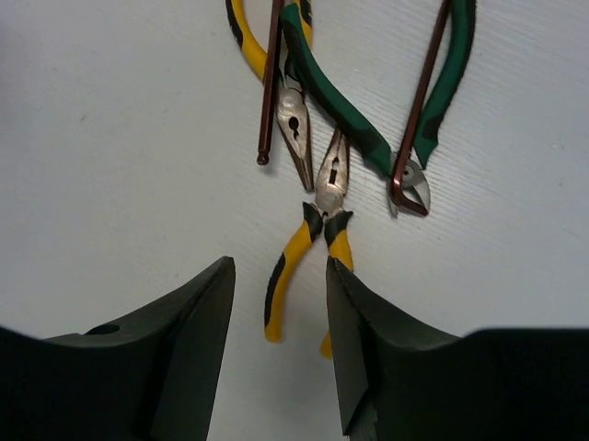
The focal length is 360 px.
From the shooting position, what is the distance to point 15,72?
290 mm

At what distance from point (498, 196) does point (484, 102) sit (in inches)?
2.43

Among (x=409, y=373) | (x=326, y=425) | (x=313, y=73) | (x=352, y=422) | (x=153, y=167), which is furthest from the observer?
(x=153, y=167)

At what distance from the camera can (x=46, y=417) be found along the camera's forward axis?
0.141 feet

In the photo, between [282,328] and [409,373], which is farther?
[282,328]

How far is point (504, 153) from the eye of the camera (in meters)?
0.230

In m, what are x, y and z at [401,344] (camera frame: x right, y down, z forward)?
(0.019, 0.021, 0.063)

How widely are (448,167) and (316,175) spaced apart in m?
0.088

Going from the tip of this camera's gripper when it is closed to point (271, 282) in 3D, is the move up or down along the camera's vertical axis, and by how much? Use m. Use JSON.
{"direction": "down", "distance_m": 0.021}

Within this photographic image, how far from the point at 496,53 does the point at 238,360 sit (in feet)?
0.891

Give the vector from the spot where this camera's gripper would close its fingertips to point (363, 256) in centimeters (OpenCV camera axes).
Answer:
(5.2, 0.4, 9.5)

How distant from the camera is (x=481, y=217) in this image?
0.763 feet

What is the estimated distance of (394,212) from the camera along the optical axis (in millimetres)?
236

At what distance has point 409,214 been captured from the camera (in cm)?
24.0

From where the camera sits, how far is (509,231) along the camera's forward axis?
9.04 inches

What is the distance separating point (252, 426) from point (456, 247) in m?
0.190

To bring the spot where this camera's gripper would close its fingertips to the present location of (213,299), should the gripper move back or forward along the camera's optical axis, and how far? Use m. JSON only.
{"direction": "back", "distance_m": 0.037}

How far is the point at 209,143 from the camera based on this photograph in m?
0.263

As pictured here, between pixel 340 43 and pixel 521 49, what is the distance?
0.116 meters

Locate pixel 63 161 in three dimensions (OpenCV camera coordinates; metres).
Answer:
(-0.184, -0.052, 0.283)

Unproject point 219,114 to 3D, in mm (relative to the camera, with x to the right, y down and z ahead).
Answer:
(-55, -81, 262)

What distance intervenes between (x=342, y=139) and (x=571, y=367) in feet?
0.716

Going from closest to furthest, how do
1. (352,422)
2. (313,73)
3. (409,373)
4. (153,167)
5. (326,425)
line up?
(409,373), (352,422), (313,73), (326,425), (153,167)

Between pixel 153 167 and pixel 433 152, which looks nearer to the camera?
pixel 433 152

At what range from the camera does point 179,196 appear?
10.49 inches

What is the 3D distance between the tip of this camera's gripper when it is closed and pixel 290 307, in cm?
11.1

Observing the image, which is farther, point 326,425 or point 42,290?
point 42,290
